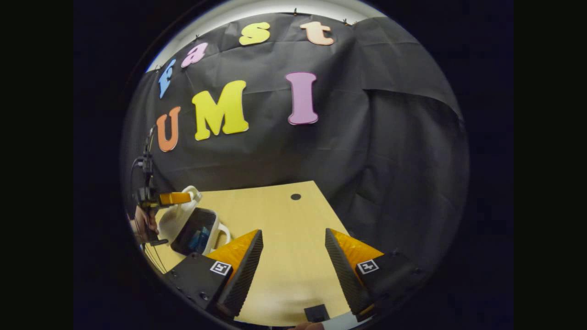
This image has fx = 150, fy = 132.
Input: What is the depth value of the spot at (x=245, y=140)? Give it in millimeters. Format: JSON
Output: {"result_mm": 730}
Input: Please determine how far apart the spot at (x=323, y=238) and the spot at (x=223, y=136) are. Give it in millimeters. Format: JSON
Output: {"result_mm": 751}
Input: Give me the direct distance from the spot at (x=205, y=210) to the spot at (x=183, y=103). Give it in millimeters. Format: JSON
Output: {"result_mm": 740}
